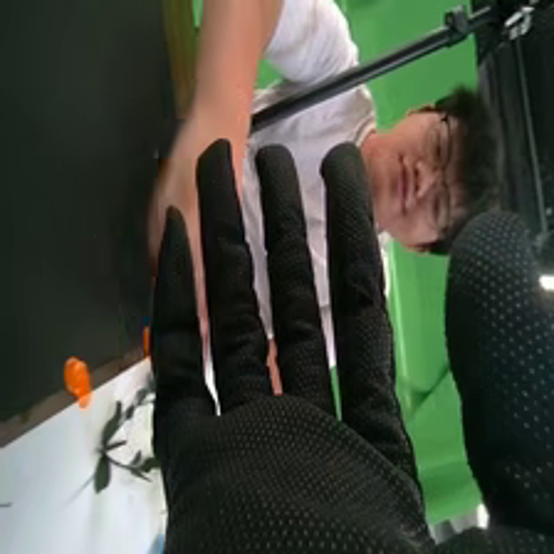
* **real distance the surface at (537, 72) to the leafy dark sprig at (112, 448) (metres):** 3.15
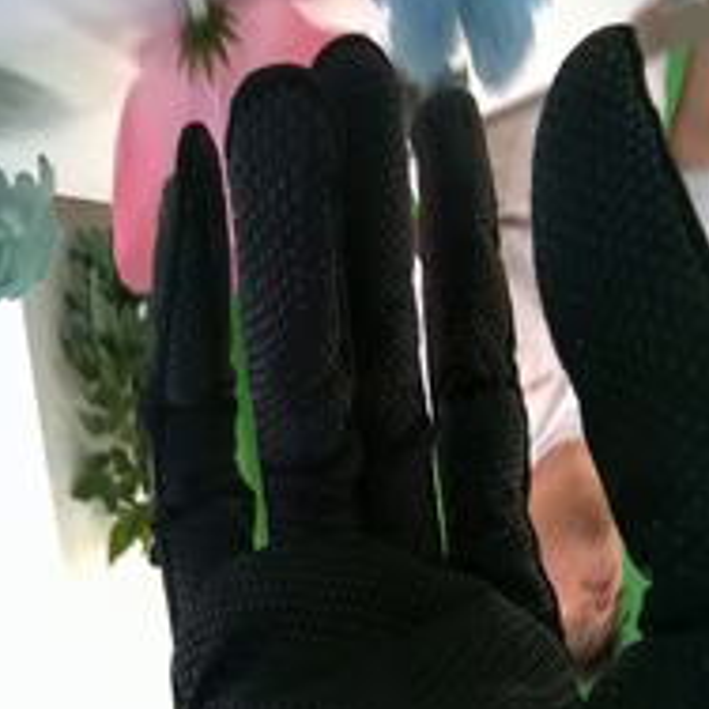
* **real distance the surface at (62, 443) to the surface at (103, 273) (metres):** 0.57
